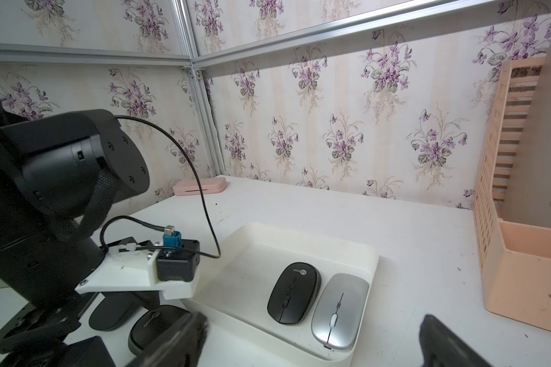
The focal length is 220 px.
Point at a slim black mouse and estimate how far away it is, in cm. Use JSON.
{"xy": [294, 293], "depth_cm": 31.0}
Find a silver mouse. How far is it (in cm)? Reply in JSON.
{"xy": [336, 319], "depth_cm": 27.4}
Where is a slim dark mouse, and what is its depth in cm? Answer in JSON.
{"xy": [156, 321], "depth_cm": 30.0}
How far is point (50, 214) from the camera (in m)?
0.176
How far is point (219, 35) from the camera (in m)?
0.714
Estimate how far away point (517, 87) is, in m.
0.412
